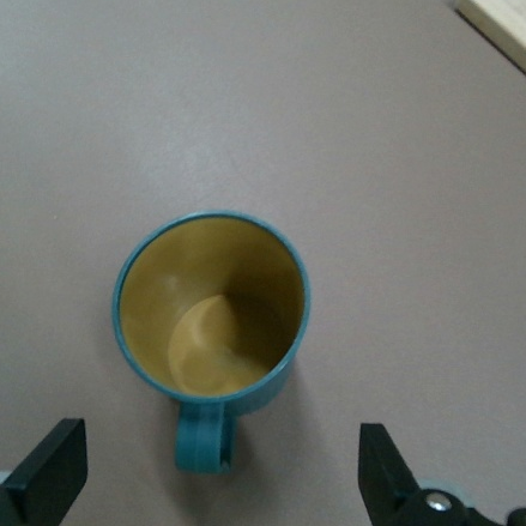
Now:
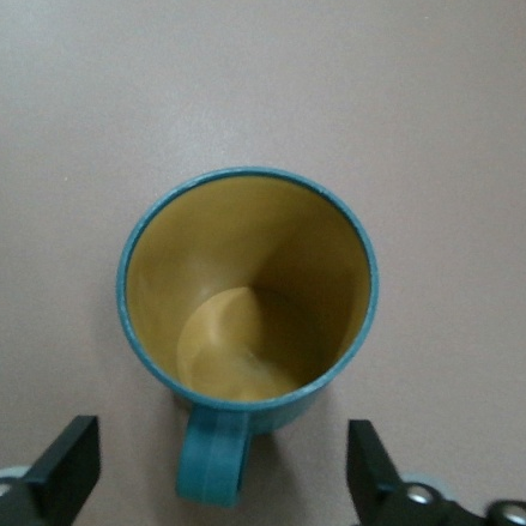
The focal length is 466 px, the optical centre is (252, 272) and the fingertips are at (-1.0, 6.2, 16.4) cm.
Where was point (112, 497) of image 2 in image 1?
[129, 480]
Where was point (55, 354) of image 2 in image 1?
[66, 370]
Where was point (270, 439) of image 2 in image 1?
[252, 418]
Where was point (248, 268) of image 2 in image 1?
[219, 281]
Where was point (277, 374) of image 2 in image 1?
[252, 365]
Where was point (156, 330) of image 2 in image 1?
[147, 345]
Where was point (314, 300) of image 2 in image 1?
[276, 301]
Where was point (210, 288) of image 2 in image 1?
[190, 300]
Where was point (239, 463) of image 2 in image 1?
[220, 441]
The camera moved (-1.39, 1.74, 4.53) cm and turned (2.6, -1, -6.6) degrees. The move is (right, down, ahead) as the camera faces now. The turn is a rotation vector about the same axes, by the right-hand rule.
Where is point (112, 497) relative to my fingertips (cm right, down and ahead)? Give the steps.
In image 1: (129, 480)
Lens distortion: small
Corrected for the turn = (129, 480) rotated by (-2.6, 1, 6.6) degrees = (111, 489)
Parallax in y = 489 − 497 = -8 px, too small to triangulate
Estimated depth ≈ 20.5 cm
Right of the camera ≈ -6.3 cm
Down from the camera ≈ 10.0 cm
Offset = (right, down, depth) − fingertips = (-6.3, 10.0, 20.5) − (-1.0, 6.2, 16.4) = (-5.3, 3.8, 4.1) cm
Between the fingers? no
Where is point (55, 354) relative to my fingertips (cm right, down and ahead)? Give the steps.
In image 1: (66, 370)
Lens distortion: small
Corrected for the turn = (66, 370) rotated by (-2.6, 1, 6.6) degrees = (62, 370)
Parallax in y = 370 − 354 = 16 px
Pixels from centre = 370 − 272 = 98 px
Depth = (focal length × move down − pixels from centre × move ahead) / parallax = (466 × 1.74 − 98 × 4.53) / 16 = (810.84 − 443.94) / 16 = 366.9 / 16 = 22.9 cm
Right of the camera = (x − centre x) × depth / focal length = (55 − 252) × 22.9 / 466 = -9.7 cm
Down from the camera = (y − centre y) × depth / focal length = (354 − 272) × 22.9 / 466 = 4.0 cm
Offset = (right, down, depth) − fingertips = (-9.7, 4.0, 22.9) − (-1.0, 6.2, 16.4) = (-8.7, -2.2, 6.5) cm
Between the fingers? no
